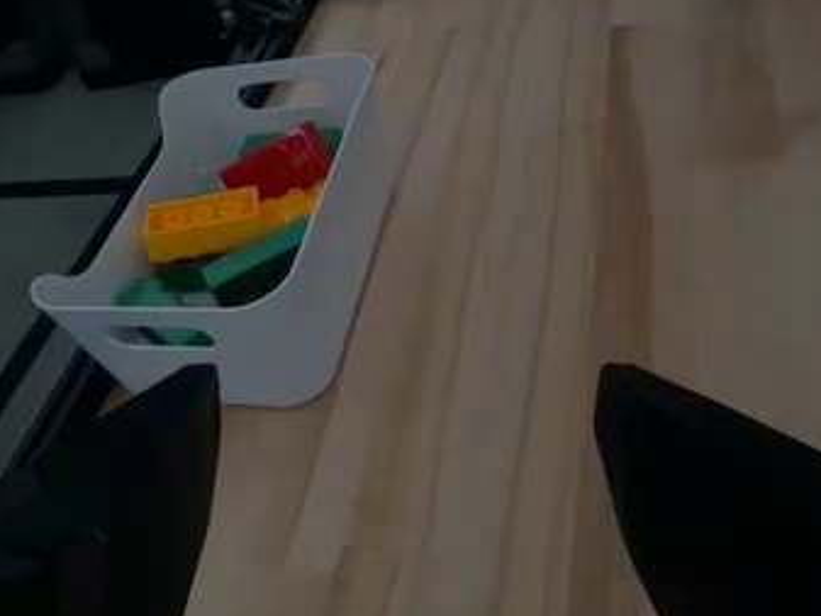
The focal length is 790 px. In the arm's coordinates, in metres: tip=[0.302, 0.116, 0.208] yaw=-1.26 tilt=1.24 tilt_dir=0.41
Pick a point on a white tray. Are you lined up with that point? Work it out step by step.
White tray: pixel (295, 349)
Going straight down, the gripper lands: below the image
Offset right in the image: about -0.082 m
Offset up in the image: about 0.185 m
Image right, in the arm's axes = (cos(yaw), sin(yaw)) = (cos(-1.26), sin(-1.26)) = (0.306, -0.952)
Image up, in the arm's axes = (-sin(yaw), cos(yaw)) = (0.952, 0.306)
Move = offset right * image right + offset up * image up = -0.082 * (0.306, -0.952) + 0.185 * (0.952, 0.306) = (0.151, 0.135) m
Goal = tip + move = (0.302, 0.116) + (0.151, 0.135) = (0.453, 0.251) m
Distance to move = sqrt(0.151^2 + 0.135^2) = 0.203 m
Lined up (within 0.02 m)? 0.203 >= 0.02, so no
